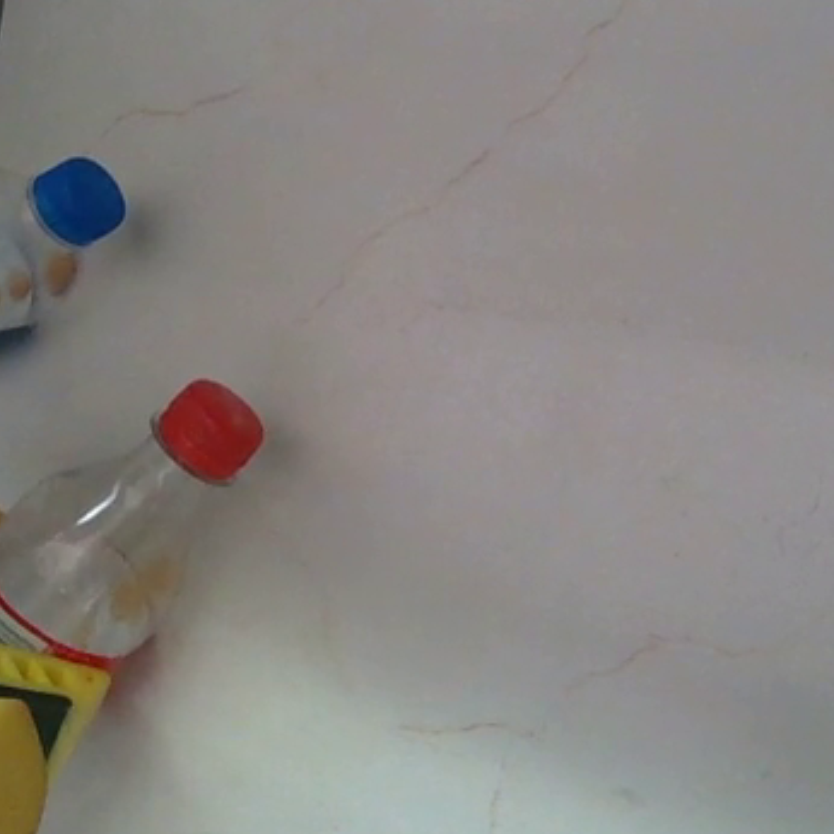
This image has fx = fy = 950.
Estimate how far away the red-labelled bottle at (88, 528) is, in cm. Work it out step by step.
Physical size ≈ 5.5 cm
Endpoints: (41, 486), (170, 602)
Size in the image = sqrt((170 - 41)^2 + (602 - 486)^2) = 173 px
Distance from the camera = focal length * physical size / size in the image = 950 * 5.5 / 173 = 30.2 cm
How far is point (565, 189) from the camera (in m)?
0.298
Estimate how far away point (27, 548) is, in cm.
28.6
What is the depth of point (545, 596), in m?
0.269
